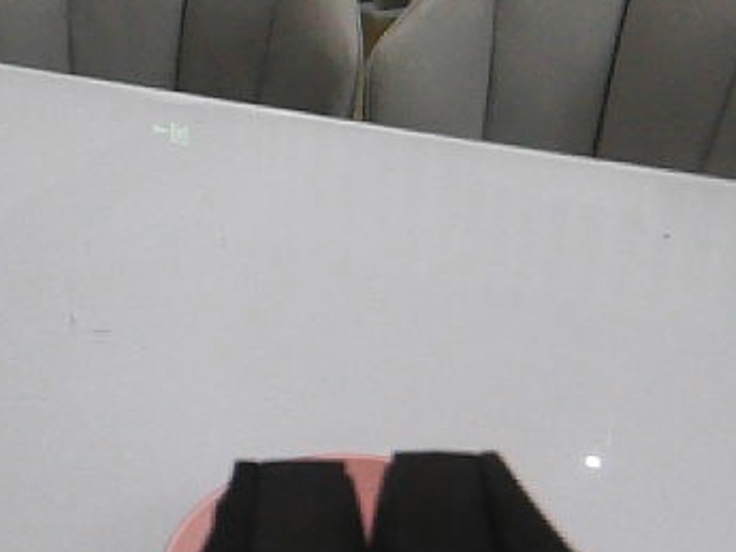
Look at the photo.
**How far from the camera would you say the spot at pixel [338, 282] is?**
65.8 centimetres

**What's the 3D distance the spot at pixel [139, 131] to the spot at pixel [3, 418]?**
40.1 centimetres

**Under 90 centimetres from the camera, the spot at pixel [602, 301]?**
Yes

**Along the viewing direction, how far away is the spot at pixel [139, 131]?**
86.5 centimetres

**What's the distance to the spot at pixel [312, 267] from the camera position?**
67.6 centimetres

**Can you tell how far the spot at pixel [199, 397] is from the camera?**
53.9 centimetres

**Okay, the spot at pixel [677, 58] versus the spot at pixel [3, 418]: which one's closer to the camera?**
The spot at pixel [3, 418]

